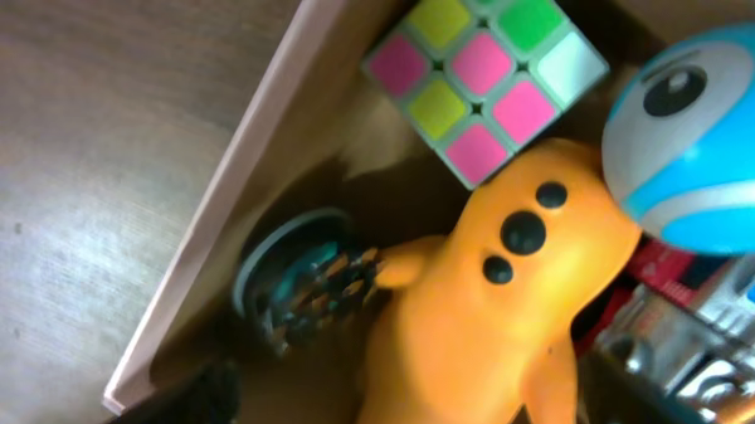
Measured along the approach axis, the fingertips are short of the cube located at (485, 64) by 0.069 m.
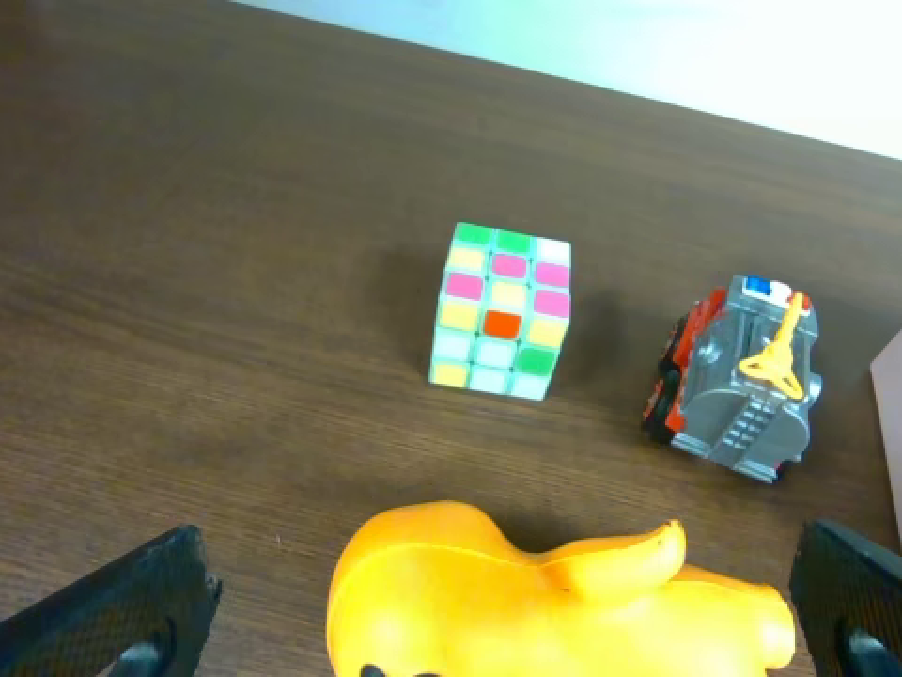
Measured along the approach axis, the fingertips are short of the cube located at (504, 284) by 0.176 m.
